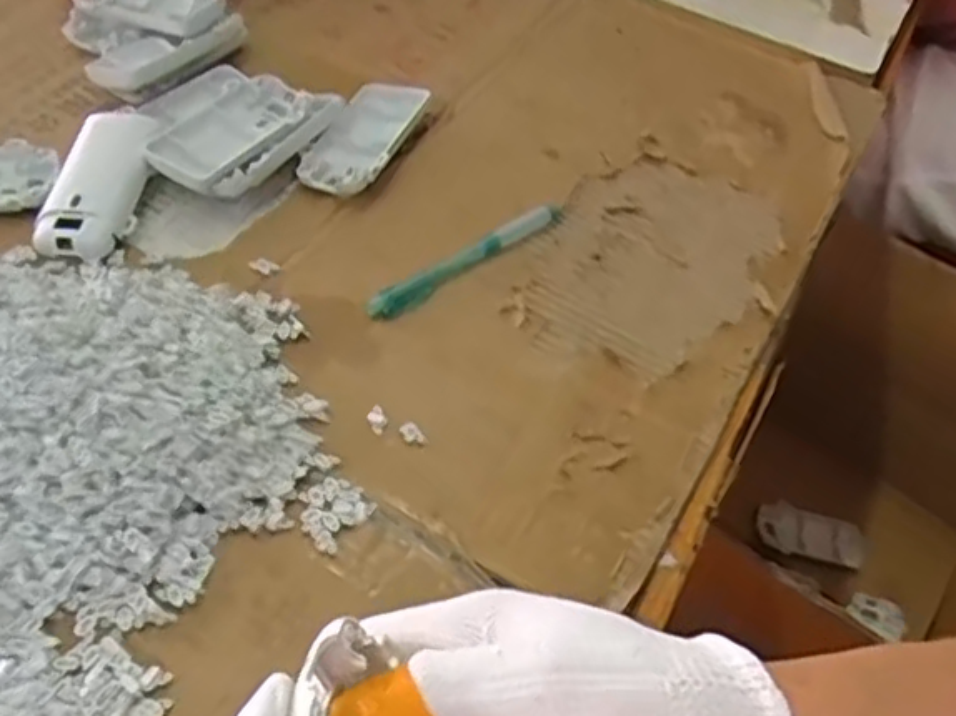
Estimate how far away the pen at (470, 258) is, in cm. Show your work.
Opposite edges: (368, 315), (560, 210)
Real size across the view ≈ 11.7 cm
Size in the image = sqrt((560 - 368)^2 + (315 - 210)^2) = 219 px
Focal length ≈ 940 px
Depth = focal length * real size / size in the image = 940 * 11.7 / 219 = 50.2 cm
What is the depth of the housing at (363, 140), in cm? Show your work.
Opposite edges: (410, 86), (317, 190)
Real size across the view ≈ 8.2 cm
Size in the image = sqrt((410 - 317)^2 + (190 - 86)^2) = 140 px
Depth = focal length * real size / size in the image = 940 * 8.2 / 140 = 55.1 cm
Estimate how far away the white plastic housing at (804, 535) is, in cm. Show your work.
Opposite edges: (755, 518), (864, 554)
Real size across the view ≈ 10.7 cm
Size in the image = sqrt((864 - 755)^2 + (554 - 518)^2) = 115 px
Depth = focal length * real size / size in the image = 940 * 10.7 / 115 = 87.5 cm
